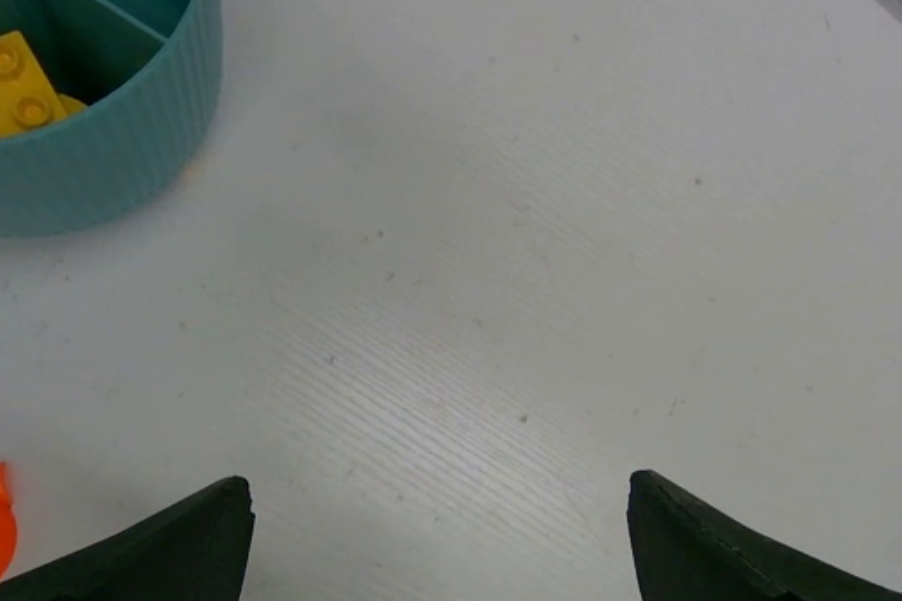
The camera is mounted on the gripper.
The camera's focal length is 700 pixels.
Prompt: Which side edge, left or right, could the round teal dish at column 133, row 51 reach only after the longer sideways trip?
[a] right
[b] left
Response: [a] right

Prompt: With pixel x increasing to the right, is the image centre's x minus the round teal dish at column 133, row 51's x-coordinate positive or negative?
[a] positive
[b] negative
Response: [a] positive

